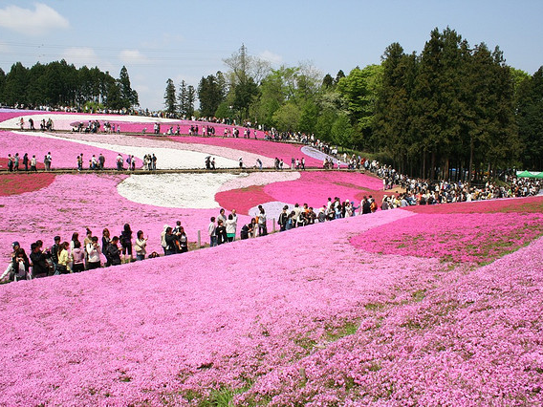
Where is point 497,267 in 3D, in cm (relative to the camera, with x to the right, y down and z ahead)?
(579, 165, 1120)

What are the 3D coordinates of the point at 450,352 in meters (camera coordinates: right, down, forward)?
(2.83, 2.35, 6.92)

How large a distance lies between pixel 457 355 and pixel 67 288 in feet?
41.4

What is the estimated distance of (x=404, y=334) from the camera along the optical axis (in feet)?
26.6

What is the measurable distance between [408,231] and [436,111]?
1672 inches

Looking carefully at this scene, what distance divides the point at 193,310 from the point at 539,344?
8.33 m

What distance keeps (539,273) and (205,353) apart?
739cm

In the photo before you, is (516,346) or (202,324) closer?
(516,346)

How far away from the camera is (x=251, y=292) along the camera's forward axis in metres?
12.9

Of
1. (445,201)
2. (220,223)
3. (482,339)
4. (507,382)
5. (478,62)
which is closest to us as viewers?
(507,382)

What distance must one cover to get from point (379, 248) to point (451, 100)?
149ft

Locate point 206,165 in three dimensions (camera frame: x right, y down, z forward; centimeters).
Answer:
(-728, -420, 4912)

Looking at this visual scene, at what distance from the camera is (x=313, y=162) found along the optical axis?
202 feet

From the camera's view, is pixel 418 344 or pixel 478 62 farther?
pixel 478 62

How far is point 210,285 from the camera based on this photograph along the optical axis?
47.0ft

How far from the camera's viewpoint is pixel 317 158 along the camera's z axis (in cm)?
6578

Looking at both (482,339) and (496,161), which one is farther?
(496,161)

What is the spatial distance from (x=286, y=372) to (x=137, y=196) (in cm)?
3065

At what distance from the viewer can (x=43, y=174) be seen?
3730 cm

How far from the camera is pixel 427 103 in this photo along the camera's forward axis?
56946mm

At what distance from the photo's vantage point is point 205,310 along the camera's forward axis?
1187 cm

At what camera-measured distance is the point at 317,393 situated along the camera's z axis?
681cm

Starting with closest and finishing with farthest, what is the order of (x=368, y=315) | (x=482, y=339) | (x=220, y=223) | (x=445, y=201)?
1. (x=482, y=339)
2. (x=368, y=315)
3. (x=220, y=223)
4. (x=445, y=201)
